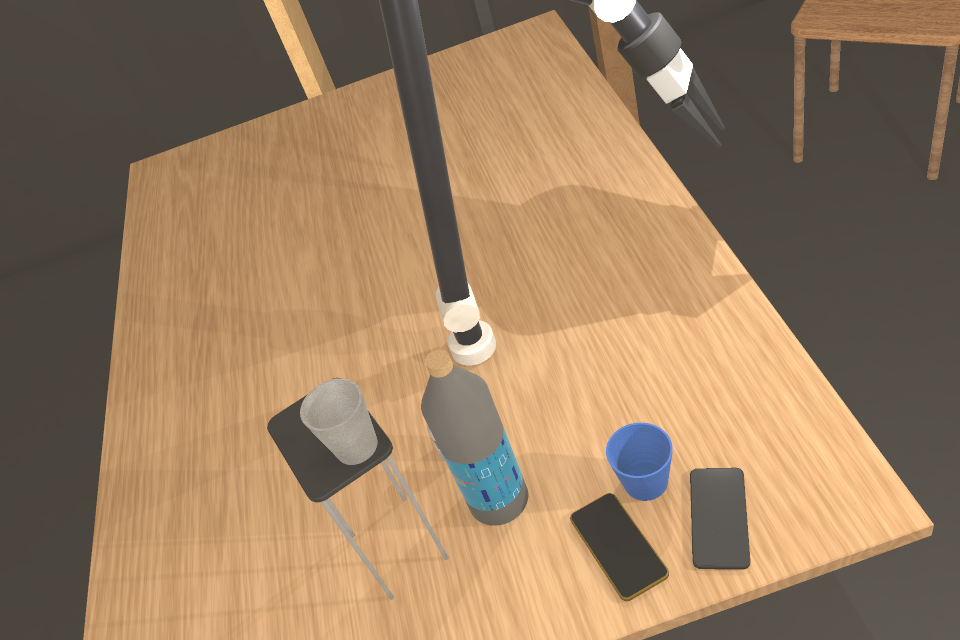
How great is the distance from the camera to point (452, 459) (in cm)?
110.0

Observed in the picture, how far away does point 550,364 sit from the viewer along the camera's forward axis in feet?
4.529

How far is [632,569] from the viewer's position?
1104 millimetres

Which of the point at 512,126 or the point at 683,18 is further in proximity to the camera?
the point at 683,18

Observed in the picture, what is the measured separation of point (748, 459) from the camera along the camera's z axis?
1.178 m

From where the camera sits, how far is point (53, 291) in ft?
10.562

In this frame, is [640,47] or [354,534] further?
[354,534]

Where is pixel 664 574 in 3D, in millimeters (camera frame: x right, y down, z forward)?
(232, 320, 1088)

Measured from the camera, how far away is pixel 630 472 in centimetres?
120.5

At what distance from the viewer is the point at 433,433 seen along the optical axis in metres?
1.077

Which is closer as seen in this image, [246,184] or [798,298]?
[246,184]

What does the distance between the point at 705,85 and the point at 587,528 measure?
2.313 metres

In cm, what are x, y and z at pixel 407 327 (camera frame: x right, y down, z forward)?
(-12.7, 1.3, 152.0)

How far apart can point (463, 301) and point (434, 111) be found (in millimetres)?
327

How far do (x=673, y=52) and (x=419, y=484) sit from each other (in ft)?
2.327

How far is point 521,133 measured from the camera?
183.5 centimetres

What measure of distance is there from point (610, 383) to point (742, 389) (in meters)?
0.194
